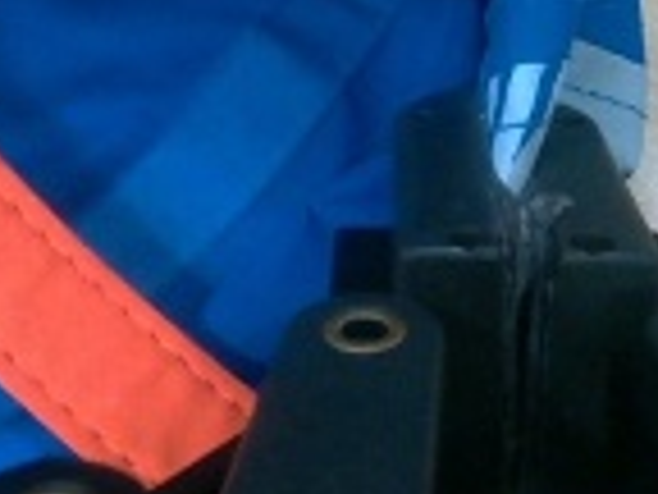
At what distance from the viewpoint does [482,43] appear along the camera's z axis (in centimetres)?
10.4

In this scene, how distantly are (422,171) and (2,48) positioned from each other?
4.7 centimetres

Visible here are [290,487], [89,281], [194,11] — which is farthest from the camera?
[194,11]

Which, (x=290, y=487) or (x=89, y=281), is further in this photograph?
(x=89, y=281)

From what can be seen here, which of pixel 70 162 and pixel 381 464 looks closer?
pixel 381 464

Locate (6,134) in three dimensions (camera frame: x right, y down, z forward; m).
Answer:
(-0.032, -0.011, 0.099)

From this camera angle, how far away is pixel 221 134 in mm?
100

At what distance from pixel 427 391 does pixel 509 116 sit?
3.4cm

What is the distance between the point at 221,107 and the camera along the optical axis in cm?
10.1

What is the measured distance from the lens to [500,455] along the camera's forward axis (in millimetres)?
81

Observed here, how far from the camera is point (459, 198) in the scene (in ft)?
0.269

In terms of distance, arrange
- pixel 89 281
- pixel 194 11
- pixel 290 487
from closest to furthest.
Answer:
pixel 290 487, pixel 89 281, pixel 194 11

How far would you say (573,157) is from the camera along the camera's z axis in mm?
90

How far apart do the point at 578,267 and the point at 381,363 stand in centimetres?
1.8

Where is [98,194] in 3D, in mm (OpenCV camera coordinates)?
(-22, -5, 98)

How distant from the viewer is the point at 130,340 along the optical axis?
0.082 meters

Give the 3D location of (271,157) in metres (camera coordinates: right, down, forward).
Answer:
(-0.006, -0.009, 0.099)

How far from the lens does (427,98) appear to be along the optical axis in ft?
0.328

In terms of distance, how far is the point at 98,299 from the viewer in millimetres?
83

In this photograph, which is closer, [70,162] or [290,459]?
[290,459]

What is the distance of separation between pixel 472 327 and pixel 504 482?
0.014 m

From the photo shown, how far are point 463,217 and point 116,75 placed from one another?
42 millimetres
